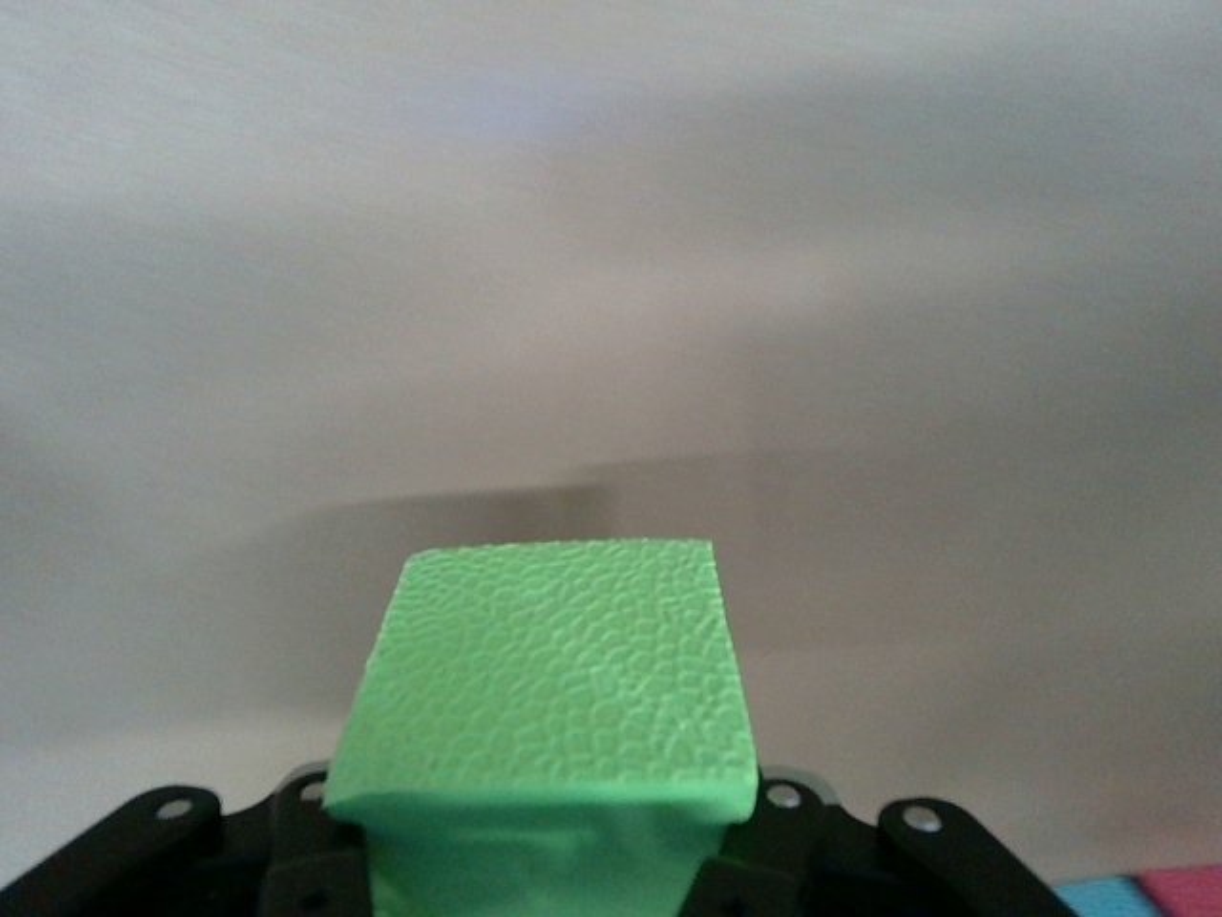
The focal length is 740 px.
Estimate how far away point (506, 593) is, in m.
0.13
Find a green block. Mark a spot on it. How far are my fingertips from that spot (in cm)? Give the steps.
Where the fingertips would meet: pixel (570, 746), depth ≈ 16.4 cm
Green block: pixel (548, 715), depth ≈ 10.8 cm
Forward = object depth − fingertip depth = 10.8 − 16.4 = -5.6 cm
Right of the fingertips ≈ 0.0 cm
Down from the fingertips ≈ -2.6 cm
Distance = √(forward² + right² + down²) = √((-5.6)² + 0.0² + (-2.6)²) = 6.2 cm
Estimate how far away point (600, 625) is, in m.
0.12
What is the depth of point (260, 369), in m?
0.18
